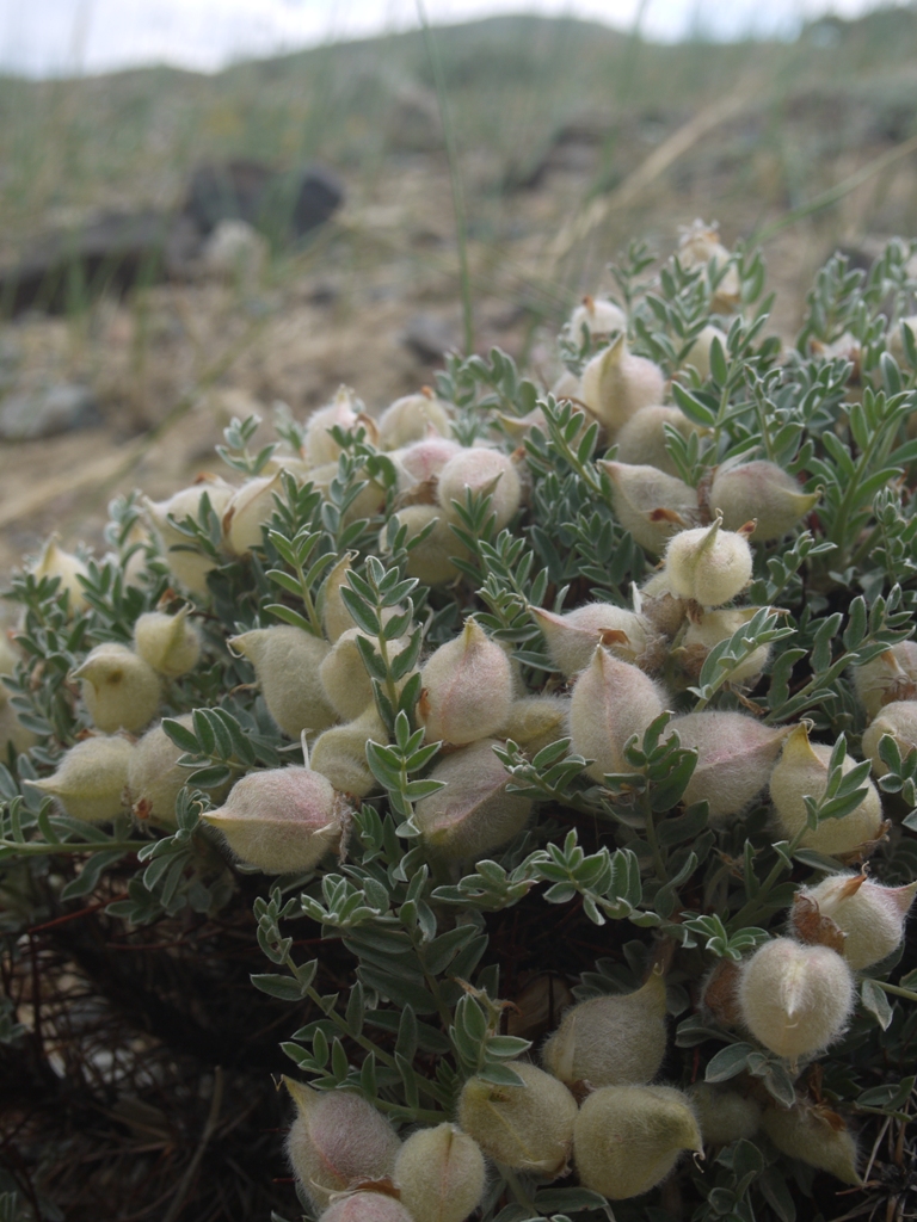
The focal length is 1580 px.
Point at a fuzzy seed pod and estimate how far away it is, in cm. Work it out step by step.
Position in the image: (281, 819)
Edge pixels: (208, 822), (342, 815)
Span in the image = √((342 - 208)² + (822 - 815)²) = 134 px
Real span ≈ 2.1 cm
Depth = focal length × real span / span in the image = 1580 × 2.1 / 134 = 24.8 cm
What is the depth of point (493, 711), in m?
0.251
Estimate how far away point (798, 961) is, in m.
0.239
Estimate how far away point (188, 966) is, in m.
0.283
